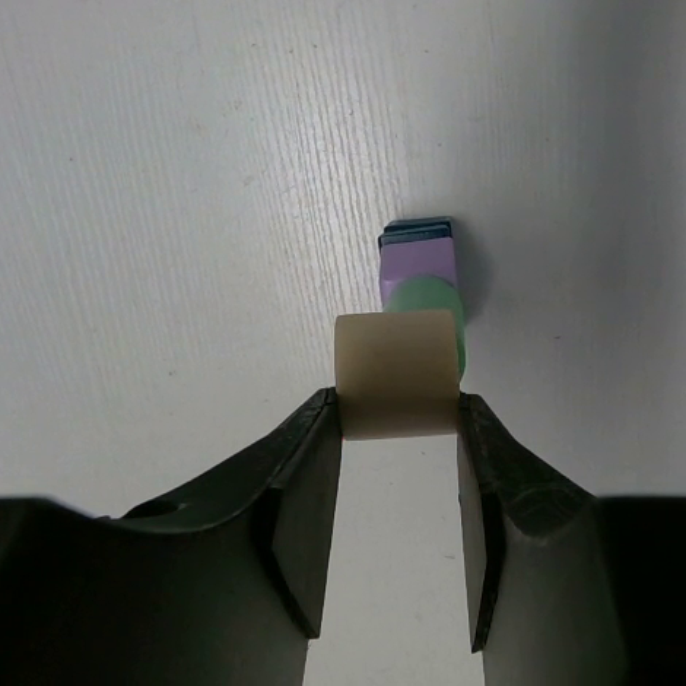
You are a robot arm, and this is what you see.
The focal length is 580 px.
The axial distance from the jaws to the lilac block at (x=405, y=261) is 0.09 m.
